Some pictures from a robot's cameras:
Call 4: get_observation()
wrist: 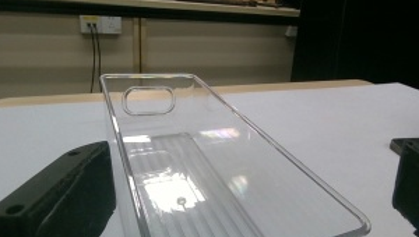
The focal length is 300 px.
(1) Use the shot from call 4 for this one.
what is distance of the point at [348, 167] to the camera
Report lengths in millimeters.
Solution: approximately 327 mm
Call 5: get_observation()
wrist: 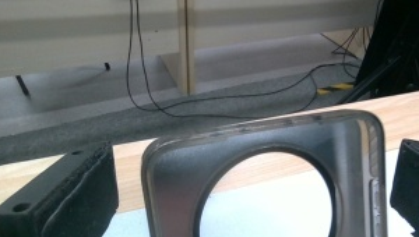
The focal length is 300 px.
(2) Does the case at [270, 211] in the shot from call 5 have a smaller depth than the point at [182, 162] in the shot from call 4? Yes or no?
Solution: yes
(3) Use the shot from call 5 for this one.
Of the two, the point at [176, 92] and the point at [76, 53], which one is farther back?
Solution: the point at [176, 92]
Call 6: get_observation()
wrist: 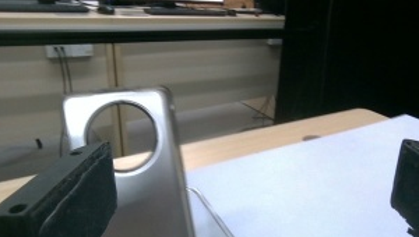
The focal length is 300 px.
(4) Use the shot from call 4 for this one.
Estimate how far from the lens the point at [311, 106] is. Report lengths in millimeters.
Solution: approximately 495 mm
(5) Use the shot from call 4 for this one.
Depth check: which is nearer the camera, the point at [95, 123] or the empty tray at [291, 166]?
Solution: the empty tray at [291, 166]
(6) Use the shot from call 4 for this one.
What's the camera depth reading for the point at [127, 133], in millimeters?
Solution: approximately 342 mm
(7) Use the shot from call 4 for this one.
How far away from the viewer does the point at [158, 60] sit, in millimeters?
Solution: approximately 1647 mm
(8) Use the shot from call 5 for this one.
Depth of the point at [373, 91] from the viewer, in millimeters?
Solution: approximately 1425 mm
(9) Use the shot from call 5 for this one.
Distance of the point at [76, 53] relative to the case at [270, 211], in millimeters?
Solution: approximately 1202 mm
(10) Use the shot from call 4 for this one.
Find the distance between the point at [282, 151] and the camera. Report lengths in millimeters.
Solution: approximately 189 mm
